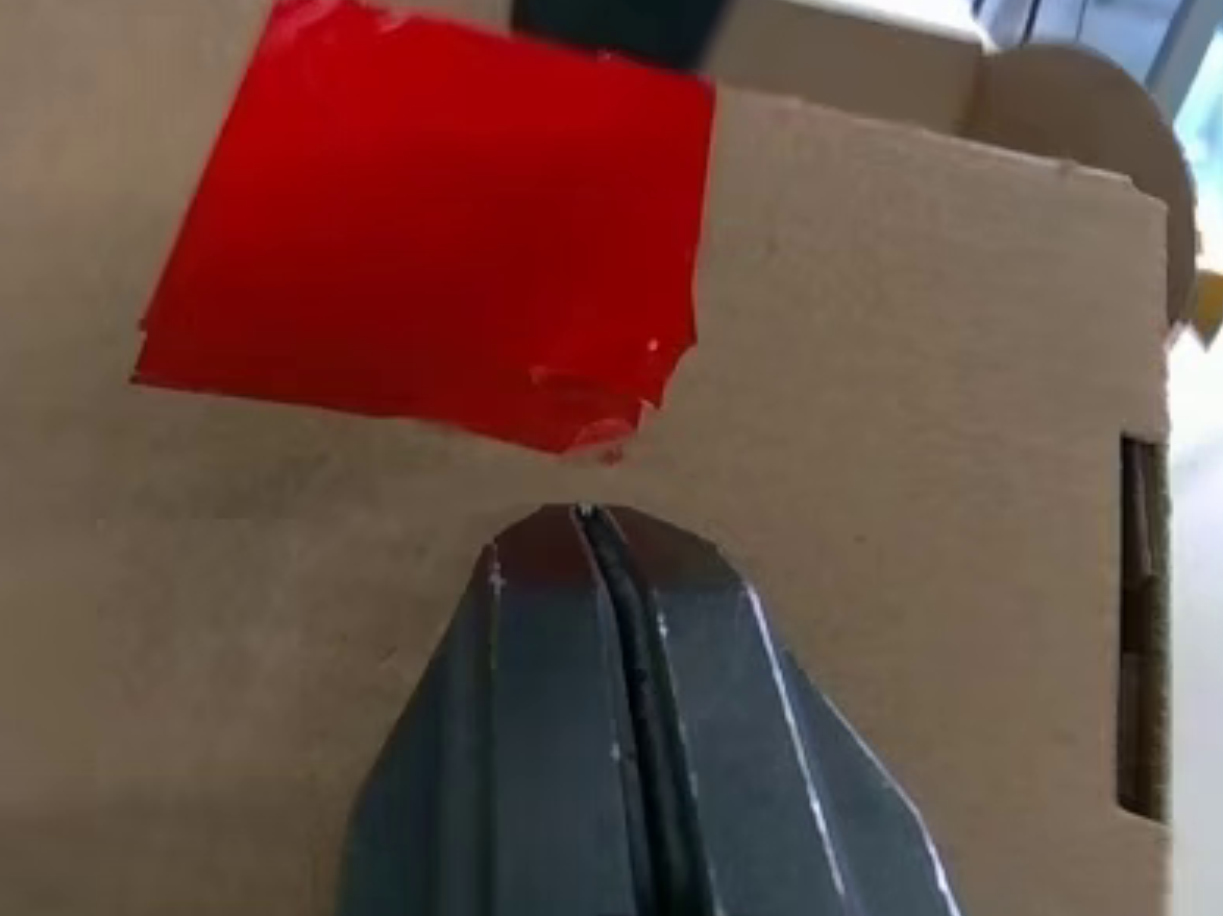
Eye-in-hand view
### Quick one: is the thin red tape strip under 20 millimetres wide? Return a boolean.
False

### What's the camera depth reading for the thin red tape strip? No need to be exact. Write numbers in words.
One hundred fifteen millimetres.

